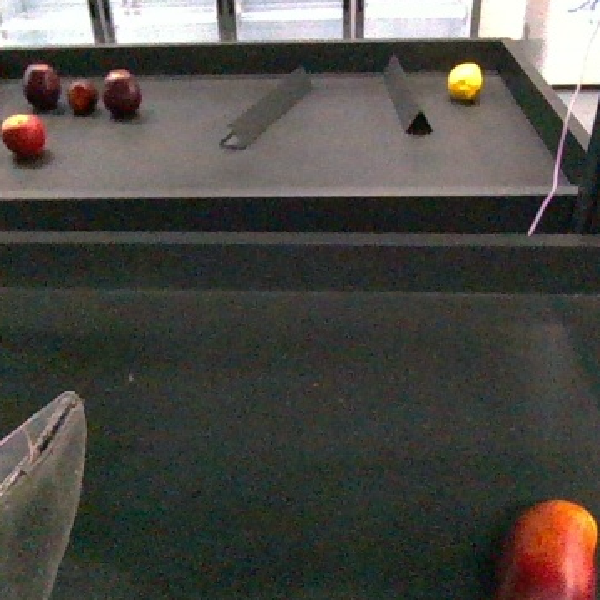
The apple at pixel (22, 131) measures 0.07 m across.
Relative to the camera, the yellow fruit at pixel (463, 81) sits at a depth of 1.32 m.
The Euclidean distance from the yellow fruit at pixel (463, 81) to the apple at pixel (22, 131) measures 0.83 m.
